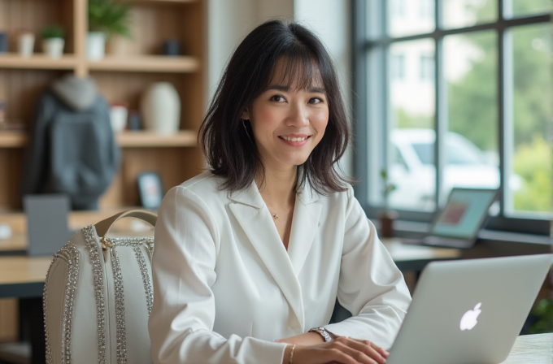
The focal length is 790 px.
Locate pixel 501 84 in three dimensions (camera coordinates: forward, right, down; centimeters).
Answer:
(368, 105, -46)

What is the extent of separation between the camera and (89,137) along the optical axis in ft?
15.1

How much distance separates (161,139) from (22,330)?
1.70 meters

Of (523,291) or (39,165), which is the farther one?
(39,165)

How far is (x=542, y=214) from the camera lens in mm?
3553

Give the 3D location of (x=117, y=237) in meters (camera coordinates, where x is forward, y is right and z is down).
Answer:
(1.75, -0.35, 0.12)

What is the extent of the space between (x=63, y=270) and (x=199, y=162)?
11.3 ft

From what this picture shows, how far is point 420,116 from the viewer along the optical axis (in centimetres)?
434

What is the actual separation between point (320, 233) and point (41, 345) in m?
1.23

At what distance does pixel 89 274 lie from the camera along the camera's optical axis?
1.62 m

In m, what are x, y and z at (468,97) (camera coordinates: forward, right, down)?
(3.97, 0.97, -0.43)

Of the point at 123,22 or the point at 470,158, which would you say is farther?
the point at 123,22

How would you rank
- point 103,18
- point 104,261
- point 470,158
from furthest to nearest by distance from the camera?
point 103,18, point 470,158, point 104,261

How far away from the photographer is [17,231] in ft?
14.5

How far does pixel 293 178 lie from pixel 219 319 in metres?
0.40

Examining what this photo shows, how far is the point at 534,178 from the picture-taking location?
11.9 ft

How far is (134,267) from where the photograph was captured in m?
1.68

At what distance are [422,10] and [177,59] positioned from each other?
63.0 inches

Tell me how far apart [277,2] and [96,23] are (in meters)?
1.10

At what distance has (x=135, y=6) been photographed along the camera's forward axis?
5.09 meters

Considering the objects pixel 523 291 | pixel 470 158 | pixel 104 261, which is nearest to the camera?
pixel 523 291

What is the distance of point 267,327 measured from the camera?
1.62 metres

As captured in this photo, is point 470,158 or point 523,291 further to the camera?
point 470,158
